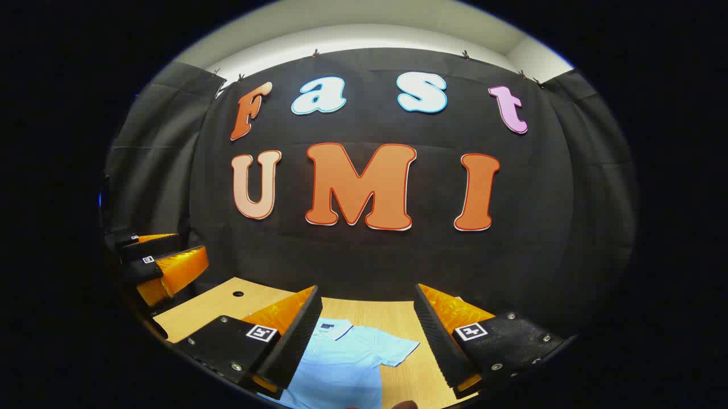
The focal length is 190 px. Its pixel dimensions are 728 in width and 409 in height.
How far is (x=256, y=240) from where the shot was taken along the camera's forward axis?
0.64 metres

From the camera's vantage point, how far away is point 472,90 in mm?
524

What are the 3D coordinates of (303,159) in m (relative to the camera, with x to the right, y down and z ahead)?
(-0.216, -0.199, 0.597)

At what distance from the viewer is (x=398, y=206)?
0.57 meters

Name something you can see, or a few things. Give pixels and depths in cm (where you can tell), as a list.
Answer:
- table [392,318]: 53.6 cm
- shirt [341,363]

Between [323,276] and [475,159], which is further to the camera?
[323,276]

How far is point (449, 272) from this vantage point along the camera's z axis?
0.61 meters

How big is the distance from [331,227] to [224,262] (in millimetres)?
558

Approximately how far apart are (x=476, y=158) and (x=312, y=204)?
60.7 centimetres

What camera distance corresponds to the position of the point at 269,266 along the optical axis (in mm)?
659

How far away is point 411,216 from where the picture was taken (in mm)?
577

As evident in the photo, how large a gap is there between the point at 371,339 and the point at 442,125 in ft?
2.73

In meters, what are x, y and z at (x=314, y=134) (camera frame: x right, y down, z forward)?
(-0.183, -0.308, 0.595)

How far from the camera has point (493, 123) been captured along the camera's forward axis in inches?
20.73

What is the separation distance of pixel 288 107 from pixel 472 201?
32.62 inches

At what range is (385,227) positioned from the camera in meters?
0.59
